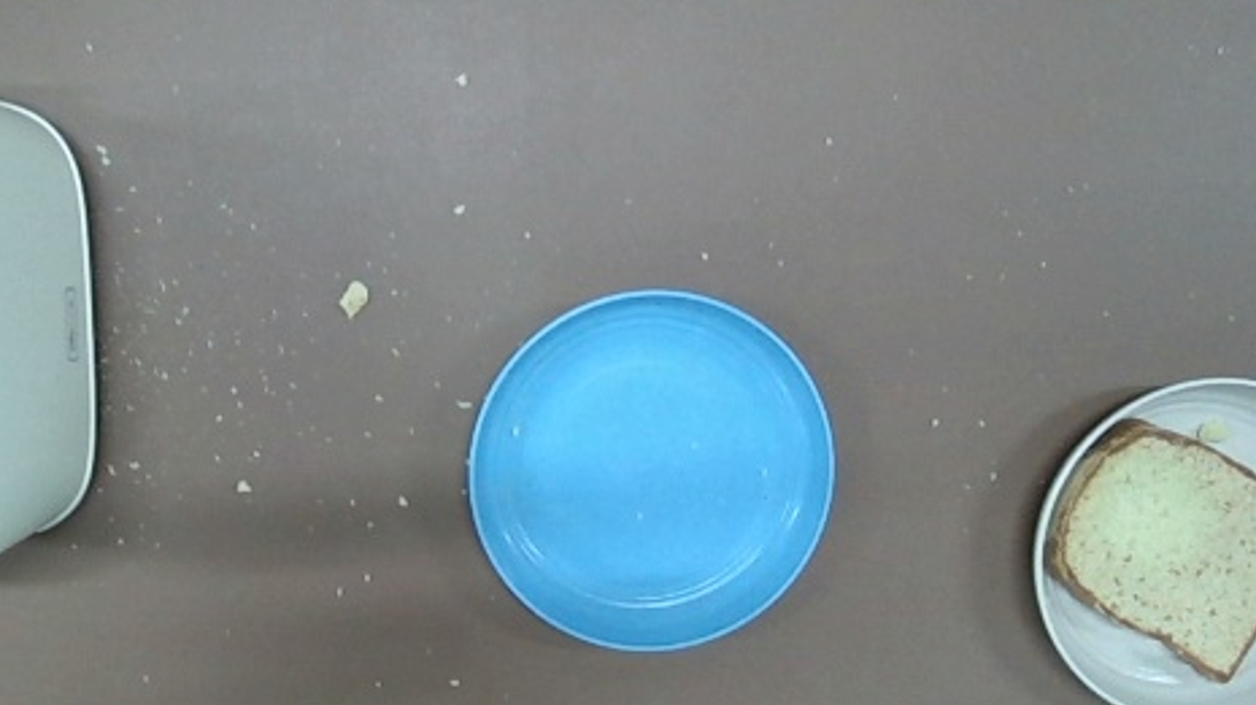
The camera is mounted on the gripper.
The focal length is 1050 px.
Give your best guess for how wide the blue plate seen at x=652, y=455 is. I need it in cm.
I'd say 19.8 centimeters.

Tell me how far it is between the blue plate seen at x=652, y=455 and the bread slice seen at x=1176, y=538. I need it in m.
It's about 0.297 meters.

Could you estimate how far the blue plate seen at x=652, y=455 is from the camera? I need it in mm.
It's roughly 584 millimeters from the lens.

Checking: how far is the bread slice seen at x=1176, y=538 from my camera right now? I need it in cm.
Depth: 58.0 centimeters.

